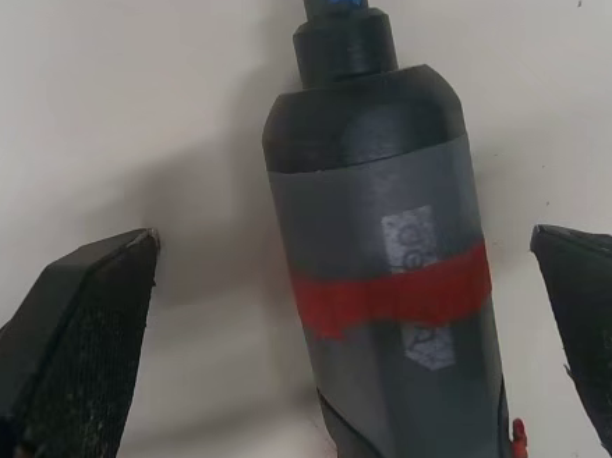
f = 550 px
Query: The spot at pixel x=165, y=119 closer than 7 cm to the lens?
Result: no
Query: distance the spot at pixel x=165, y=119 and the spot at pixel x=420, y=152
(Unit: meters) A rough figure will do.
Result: 0.05 m
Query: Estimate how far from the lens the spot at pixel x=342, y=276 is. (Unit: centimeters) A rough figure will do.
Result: 9 cm
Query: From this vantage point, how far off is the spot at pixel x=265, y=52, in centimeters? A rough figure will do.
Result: 10 cm
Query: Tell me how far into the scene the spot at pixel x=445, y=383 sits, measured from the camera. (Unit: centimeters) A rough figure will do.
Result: 9 cm
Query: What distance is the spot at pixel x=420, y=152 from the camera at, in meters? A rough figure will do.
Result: 0.08 m
